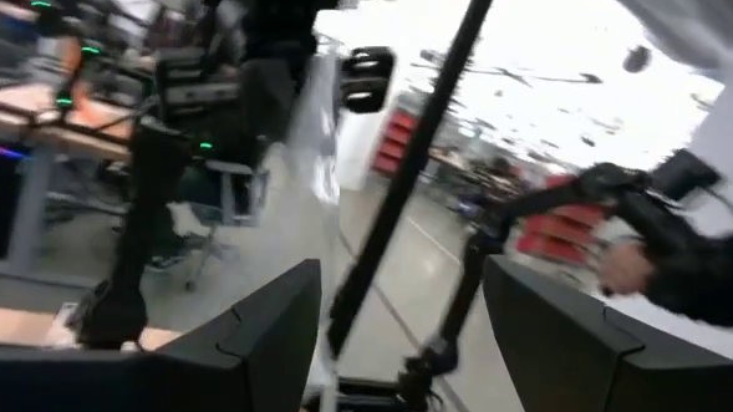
Which is more close to camera, point [77, 335] or point [344, 4]? Answer in a sentence.
=> Point [344, 4] is closer to the camera.
Could you check which is nearer to the camera, point [696, 56] or point [652, 375]? Answer in a sentence.
=> Point [652, 375] is nearer.
Please determine whether point [729, 25] is closer to the camera than point [242, 113].
=> no
Quick one: depth of point [428, 295] in m? Tell me briefly.
=> 3.775m, roughly.
how far away is point [696, 56] from point [77, 335]
Use m. Tell me briefly.
=> Straight line: 4.034m.
What's the length of the vector from point [428, 295] to point [242, 113] in m? Answer in a sentence.
=> It comes to 3.664m.
